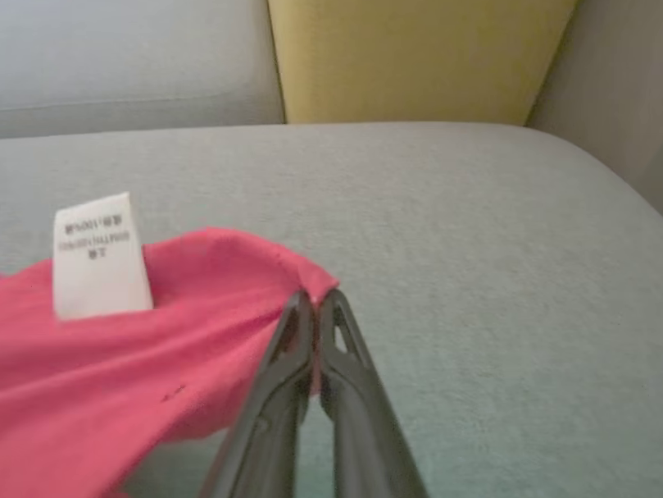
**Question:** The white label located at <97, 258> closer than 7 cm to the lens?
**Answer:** Nope.

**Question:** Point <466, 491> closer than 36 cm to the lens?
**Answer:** Yep.

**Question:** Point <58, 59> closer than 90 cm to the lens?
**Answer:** Yep.

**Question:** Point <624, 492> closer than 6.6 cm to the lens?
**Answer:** Nope.

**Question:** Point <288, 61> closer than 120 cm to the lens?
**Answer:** Yep.

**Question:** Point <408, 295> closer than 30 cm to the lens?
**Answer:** Yep.

